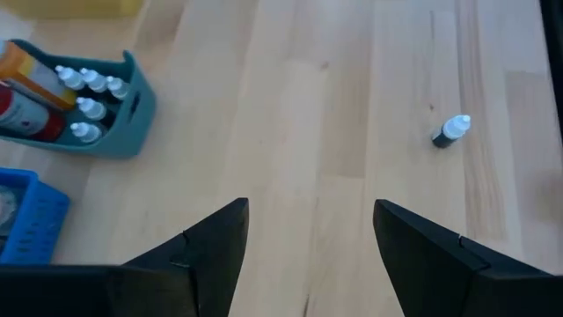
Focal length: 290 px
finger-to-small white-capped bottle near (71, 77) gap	30.1 cm.
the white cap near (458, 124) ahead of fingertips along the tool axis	14.6 cm.
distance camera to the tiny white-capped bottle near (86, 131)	26.5 cm.
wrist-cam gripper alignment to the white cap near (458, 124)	14.1 cm to the right and 0.2 cm up.
